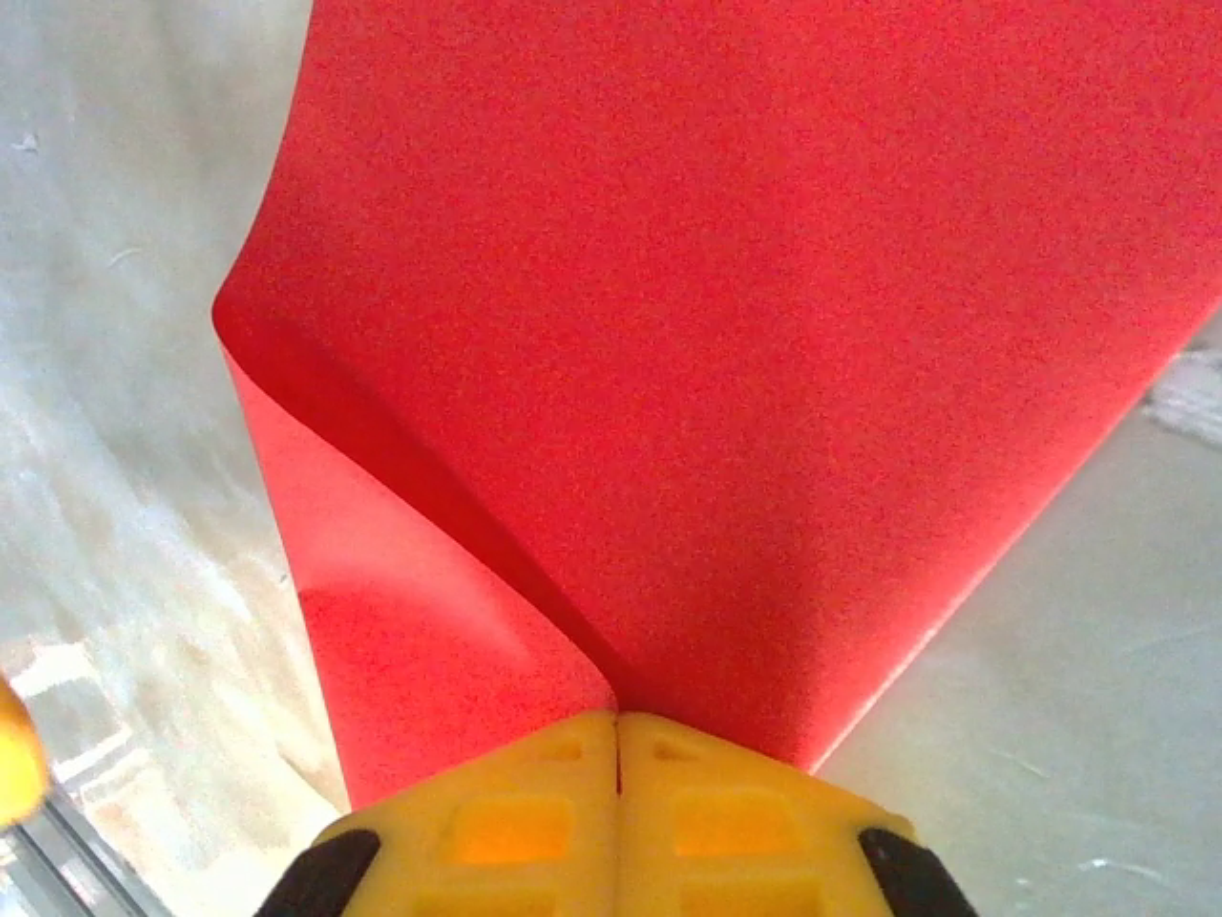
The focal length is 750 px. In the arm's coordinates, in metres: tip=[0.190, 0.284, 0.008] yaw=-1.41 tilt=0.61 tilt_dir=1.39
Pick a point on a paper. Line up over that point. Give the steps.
Paper: pixel (764, 344)
Where the gripper would land: (620, 746)
Offset right in the image ≈ 0.016 m
Offset up in the image ≈ 0.051 m
Image right, in the arm's axes = (cos(yaw), sin(yaw)) = (cos(-1.41), sin(-1.41)) = (0.160, -0.987)
Image up, in the arm's axes = (-sin(yaw), cos(yaw)) = (0.987, 0.160)
Move = offset right · image right + offset up · image up = 0.016 · (0.160, -0.987) + 0.051 · (0.987, 0.160) = (0.053, -0.008) m
Target = tip + move = (0.190, 0.284) + (0.053, -0.008) = (0.243, 0.276) m
Distance to move = √(0.053² + (-0.008)²) = 0.054 m
Lined up before the move (within 0.02 m)? 0.054 ≥ 0.02, so no
